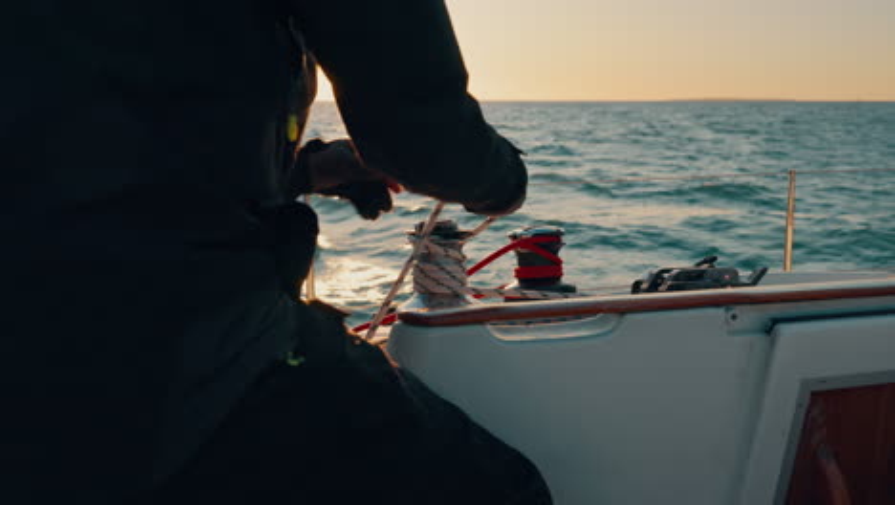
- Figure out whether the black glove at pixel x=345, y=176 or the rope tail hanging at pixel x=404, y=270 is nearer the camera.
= black glove
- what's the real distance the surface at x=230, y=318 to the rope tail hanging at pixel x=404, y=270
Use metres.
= 0.869
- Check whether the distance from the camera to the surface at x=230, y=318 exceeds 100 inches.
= Nope
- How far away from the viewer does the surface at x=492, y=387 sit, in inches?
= 83.0
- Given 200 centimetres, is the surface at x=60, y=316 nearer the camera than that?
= Yep
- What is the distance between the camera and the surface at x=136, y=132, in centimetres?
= 147.0
